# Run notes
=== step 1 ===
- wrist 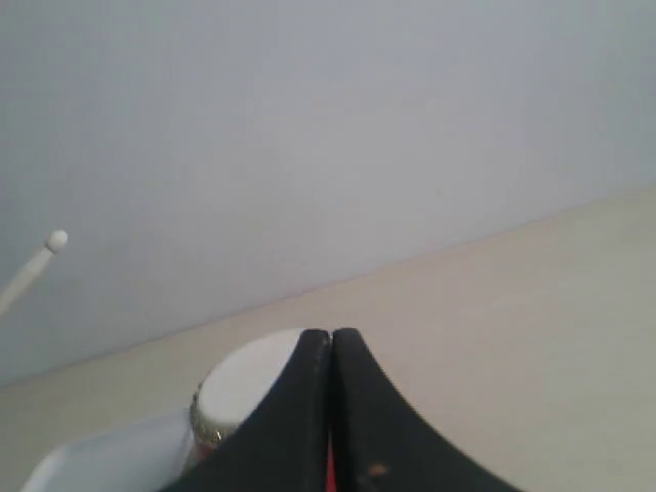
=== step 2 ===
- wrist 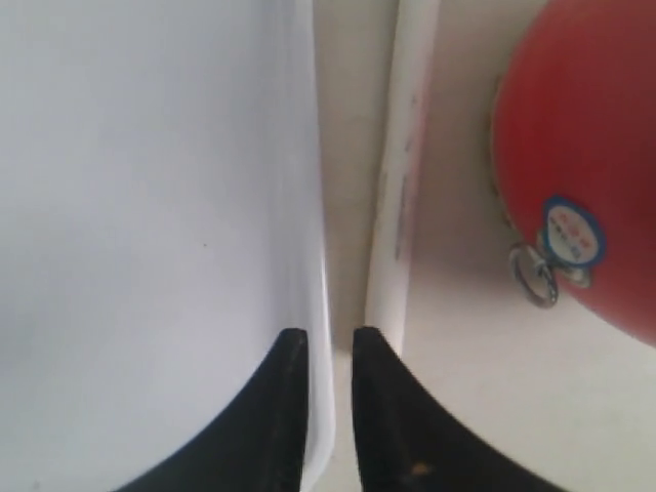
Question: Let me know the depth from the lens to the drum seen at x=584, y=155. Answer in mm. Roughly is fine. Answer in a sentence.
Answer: Its depth is about 118 mm.

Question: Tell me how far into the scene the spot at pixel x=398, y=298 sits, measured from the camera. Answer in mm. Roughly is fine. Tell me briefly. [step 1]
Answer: 616 mm, roughly.

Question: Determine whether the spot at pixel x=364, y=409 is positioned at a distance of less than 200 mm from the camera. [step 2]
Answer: yes

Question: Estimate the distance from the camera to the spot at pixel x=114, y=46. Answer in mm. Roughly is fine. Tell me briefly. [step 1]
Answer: Somewhere near 597 mm.

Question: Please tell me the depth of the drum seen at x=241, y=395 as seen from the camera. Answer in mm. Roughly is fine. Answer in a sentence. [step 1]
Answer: I'd estimate 348 mm.

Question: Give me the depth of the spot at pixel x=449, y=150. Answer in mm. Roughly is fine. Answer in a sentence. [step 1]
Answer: The spot at pixel x=449, y=150 sits about 643 mm away.

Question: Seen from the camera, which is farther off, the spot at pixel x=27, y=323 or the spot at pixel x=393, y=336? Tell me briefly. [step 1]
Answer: Farther: the spot at pixel x=27, y=323

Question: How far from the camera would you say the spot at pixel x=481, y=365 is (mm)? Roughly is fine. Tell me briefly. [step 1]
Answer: About 458 mm from the camera.

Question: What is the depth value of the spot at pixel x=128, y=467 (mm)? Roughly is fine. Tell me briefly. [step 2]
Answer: Somewhere near 175 mm.

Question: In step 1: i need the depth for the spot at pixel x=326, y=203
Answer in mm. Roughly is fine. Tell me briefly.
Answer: 672 mm from the camera.

